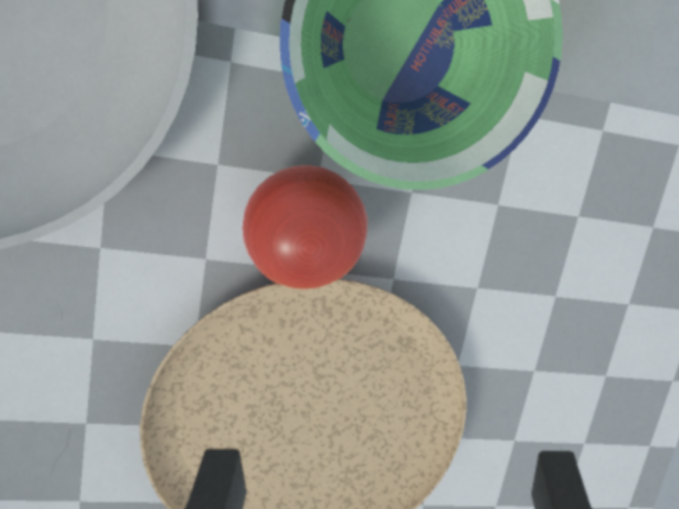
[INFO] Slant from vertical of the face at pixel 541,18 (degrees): 20
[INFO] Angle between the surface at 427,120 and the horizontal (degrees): 59
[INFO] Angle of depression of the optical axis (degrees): 68
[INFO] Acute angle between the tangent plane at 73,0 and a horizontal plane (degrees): 0
